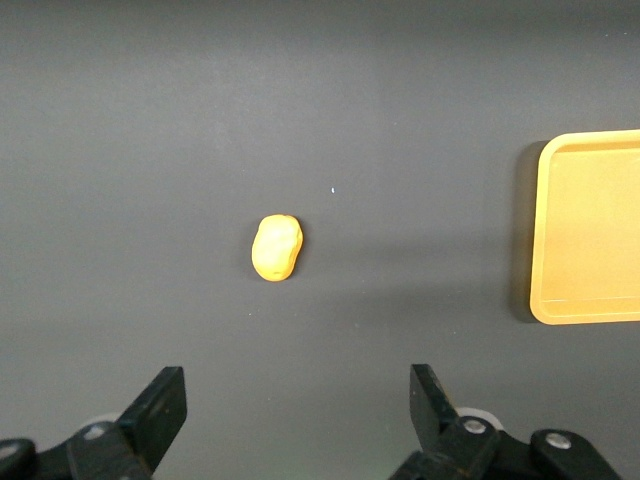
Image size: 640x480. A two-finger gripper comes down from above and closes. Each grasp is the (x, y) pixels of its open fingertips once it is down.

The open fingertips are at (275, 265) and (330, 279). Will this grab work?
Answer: No

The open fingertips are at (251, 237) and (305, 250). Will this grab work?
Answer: Yes

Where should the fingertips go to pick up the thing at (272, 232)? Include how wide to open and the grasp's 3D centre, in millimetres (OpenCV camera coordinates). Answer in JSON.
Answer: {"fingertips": [[249, 237], [305, 254]], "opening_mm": 81, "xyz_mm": [-63, 3, 538]}

